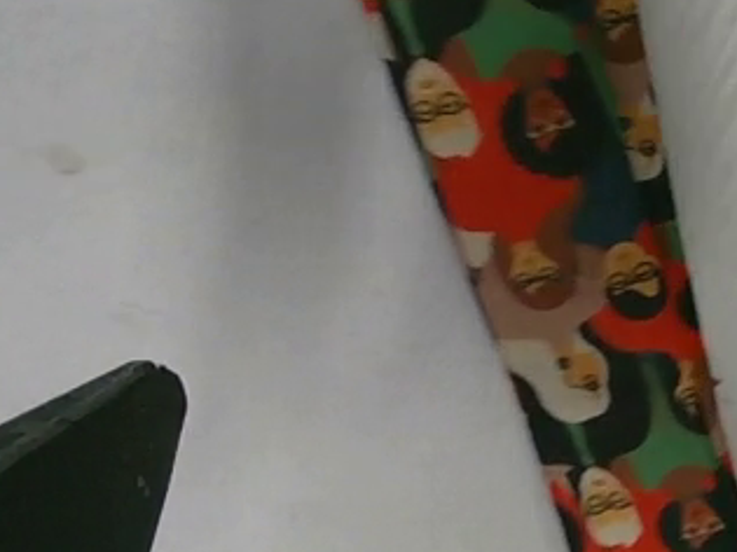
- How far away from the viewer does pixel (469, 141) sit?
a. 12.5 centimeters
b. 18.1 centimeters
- b
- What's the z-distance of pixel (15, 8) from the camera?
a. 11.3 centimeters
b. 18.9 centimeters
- b
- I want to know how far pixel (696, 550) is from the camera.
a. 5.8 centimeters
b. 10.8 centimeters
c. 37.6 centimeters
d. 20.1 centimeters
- d
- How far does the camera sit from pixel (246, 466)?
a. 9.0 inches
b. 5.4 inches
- a
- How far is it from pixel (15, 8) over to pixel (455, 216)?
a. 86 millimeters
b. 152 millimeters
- a
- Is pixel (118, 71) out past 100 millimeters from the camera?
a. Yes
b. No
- a
